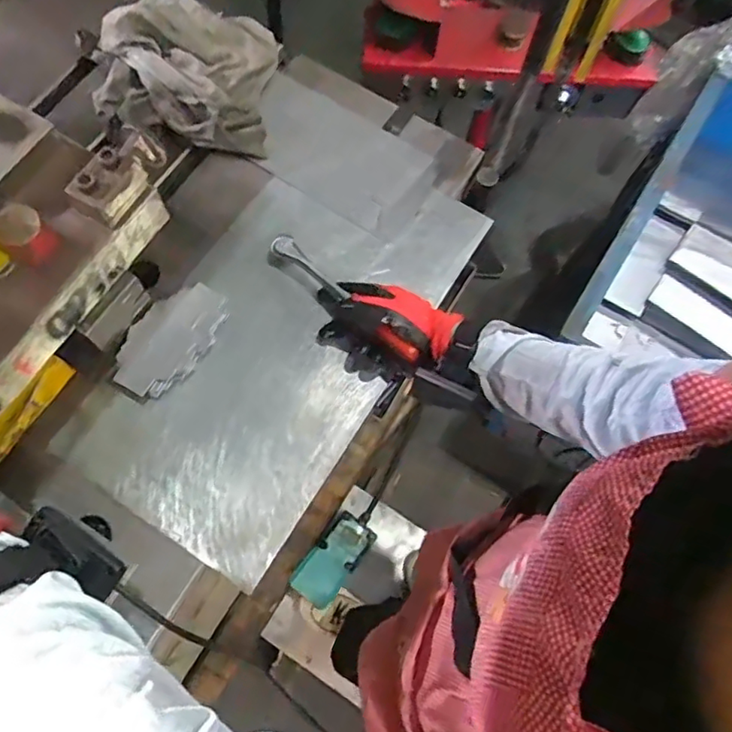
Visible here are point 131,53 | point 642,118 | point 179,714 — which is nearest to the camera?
point 179,714

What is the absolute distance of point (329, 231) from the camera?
2.307 feet

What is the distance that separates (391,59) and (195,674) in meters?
1.330

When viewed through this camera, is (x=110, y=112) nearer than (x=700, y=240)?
Yes

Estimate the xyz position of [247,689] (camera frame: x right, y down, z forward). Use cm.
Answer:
(-25.7, 70.2, 126.6)

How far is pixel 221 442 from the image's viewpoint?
2.029ft

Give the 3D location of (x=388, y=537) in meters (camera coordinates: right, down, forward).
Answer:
(0.053, 0.410, 1.395)

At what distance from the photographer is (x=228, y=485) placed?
0.602 meters

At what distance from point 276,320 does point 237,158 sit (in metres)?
0.221

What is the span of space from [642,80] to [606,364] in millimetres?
947

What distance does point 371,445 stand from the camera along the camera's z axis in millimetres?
1406

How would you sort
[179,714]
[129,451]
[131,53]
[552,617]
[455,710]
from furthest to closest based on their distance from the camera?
[131,53] → [129,451] → [455,710] → [179,714] → [552,617]

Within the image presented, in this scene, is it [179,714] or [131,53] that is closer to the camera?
[179,714]

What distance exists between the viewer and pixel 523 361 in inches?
20.15

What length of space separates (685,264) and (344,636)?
1203 mm

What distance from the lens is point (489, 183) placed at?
2.420 ft

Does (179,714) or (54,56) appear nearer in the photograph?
(179,714)

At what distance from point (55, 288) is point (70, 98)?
1.329ft

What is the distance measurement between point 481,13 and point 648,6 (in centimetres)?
39.7

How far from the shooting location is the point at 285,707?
50.38 inches

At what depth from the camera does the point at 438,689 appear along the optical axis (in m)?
0.475

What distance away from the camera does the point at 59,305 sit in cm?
52.8

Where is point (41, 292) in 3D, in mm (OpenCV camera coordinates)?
(-293, -66, 528)
